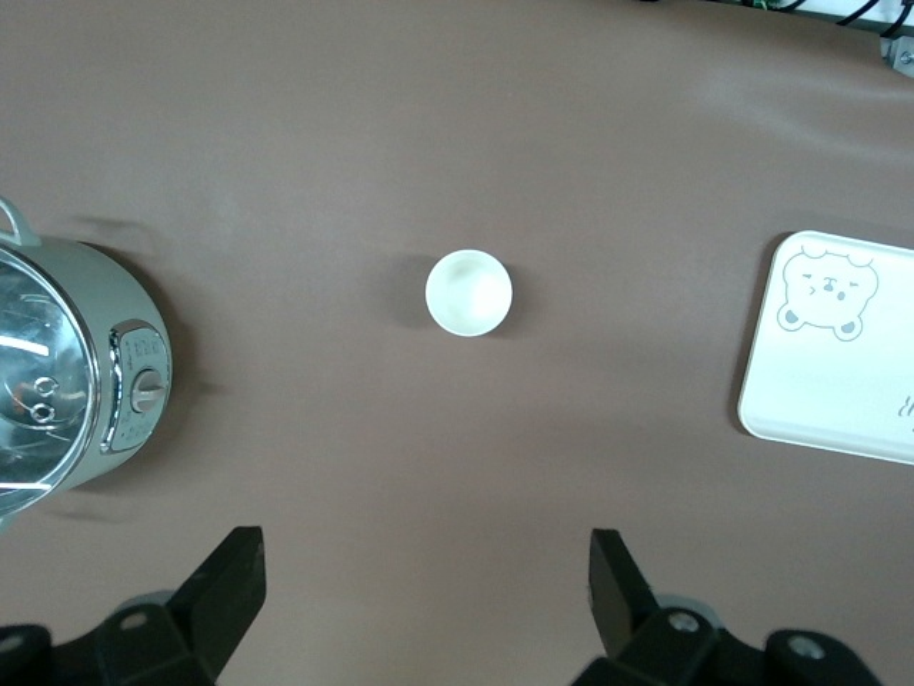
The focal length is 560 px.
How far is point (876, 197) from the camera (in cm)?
57.1
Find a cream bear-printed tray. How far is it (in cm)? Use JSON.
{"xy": [830, 375], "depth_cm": 58.6}
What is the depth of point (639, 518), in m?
0.60
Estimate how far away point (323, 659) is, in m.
0.62
